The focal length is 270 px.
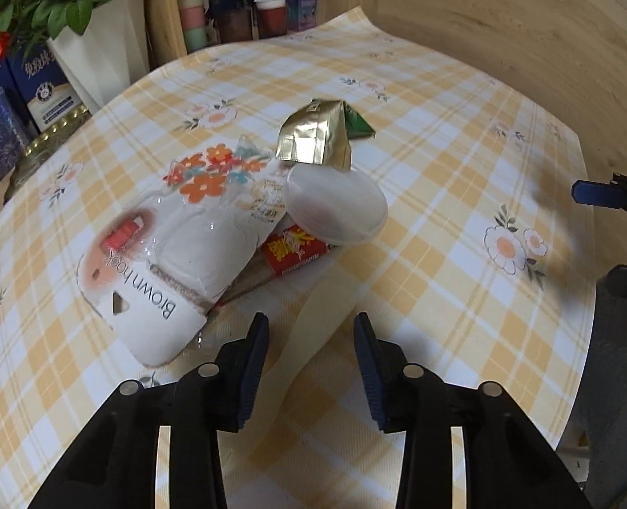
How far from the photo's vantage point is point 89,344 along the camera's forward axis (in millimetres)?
117

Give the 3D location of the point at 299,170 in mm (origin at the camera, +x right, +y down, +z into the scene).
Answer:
(-8, -49, 156)

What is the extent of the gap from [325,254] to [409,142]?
139mm

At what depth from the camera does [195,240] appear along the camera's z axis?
139mm

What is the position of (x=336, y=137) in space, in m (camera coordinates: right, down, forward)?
(0.015, -0.074, 0.162)

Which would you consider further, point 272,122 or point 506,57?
point 506,57

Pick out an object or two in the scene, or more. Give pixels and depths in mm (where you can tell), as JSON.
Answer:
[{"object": "wooden wall", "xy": [534, 43]}, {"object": "round clear lid", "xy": [337, 205]}, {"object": "checked tablecloth", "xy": [445, 203], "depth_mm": 179}, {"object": "cream plastic fork", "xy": [311, 336], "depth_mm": 130}, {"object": "red wrapper", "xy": [296, 249], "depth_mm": 142}, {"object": "gold foil pouch", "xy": [316, 138], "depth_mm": 156}]

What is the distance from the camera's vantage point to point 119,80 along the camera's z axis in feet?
0.896

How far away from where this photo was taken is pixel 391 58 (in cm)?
35.2

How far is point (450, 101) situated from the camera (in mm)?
276

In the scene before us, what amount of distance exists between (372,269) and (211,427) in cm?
11.7

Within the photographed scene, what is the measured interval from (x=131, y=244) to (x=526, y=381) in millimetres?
251

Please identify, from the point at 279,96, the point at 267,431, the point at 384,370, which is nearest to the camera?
the point at 384,370

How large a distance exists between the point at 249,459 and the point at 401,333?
0.320ft

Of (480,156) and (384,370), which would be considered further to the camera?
(480,156)

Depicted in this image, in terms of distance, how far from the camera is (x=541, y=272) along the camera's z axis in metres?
0.151

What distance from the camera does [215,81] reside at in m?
0.285

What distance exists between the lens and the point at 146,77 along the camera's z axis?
0.292 metres
